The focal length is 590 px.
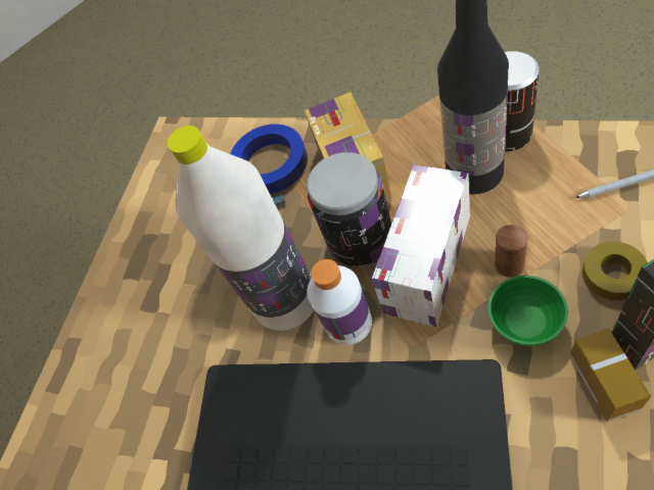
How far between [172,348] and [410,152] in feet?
1.383

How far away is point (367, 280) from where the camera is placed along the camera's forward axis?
75.1 cm

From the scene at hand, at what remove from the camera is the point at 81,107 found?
8.224 ft

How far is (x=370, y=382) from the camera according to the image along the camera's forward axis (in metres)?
0.669

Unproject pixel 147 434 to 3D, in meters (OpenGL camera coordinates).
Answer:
(-0.214, -0.227, -0.708)

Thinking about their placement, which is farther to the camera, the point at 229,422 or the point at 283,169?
the point at 283,169

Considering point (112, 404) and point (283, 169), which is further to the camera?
point (283, 169)

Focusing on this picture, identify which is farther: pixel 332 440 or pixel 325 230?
pixel 325 230

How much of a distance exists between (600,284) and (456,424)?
226 mm

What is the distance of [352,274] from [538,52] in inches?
69.62

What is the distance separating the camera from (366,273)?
0.757 metres

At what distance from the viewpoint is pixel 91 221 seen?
2150 millimetres

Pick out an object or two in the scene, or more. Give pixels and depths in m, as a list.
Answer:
- bottle (339, 302): 0.631 m
- cylinder (510, 250): 0.658 m
- bowl (527, 310): 0.680 m
- box (609, 375): 0.582 m

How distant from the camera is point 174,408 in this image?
0.718 metres

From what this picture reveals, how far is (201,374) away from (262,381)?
0.283 feet

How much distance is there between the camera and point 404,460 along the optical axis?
616 millimetres

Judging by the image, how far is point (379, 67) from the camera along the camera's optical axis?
2235 millimetres

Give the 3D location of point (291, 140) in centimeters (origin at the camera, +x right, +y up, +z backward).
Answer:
(-5.2, 15.4, -87.3)
